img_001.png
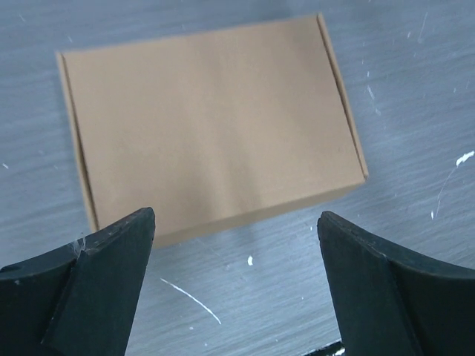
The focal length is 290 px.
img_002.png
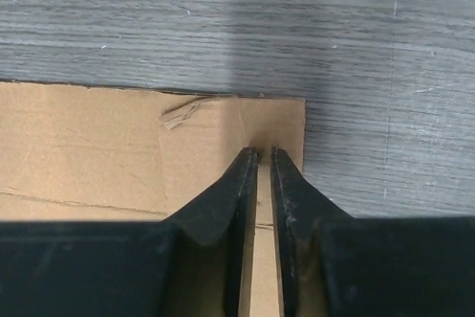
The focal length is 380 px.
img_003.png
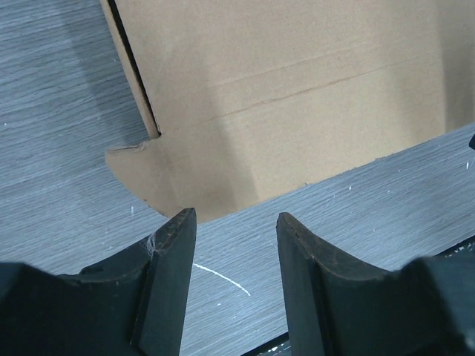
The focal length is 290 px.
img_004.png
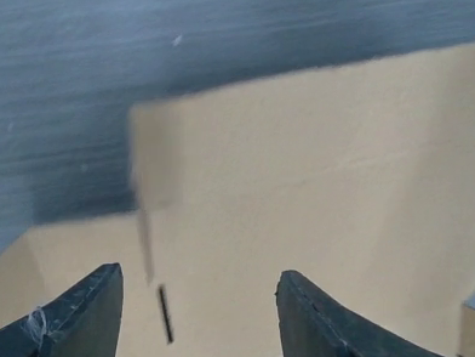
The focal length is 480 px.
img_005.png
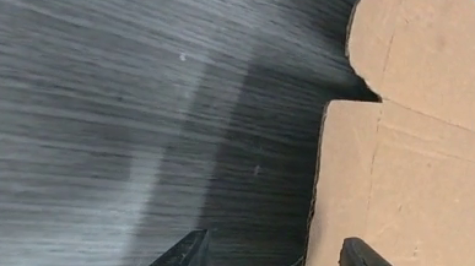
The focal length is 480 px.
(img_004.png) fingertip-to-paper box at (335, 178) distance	14.9 cm.
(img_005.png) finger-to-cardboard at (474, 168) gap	15.5 cm.
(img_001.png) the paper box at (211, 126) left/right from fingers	2.2 cm to the left.
